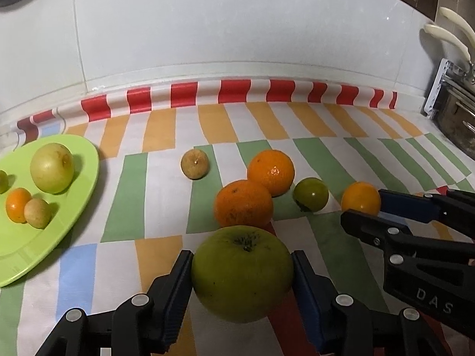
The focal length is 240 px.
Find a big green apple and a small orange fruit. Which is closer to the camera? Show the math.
Big green apple: pixel (243, 267), depth ≈ 9.4 cm
Small orange fruit: pixel (271, 169), depth ≈ 18.6 cm
Depths: 9.4 < 18.6
Closer to the camera: big green apple
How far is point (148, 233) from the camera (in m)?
0.17
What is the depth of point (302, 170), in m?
0.24
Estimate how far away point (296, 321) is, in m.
0.13
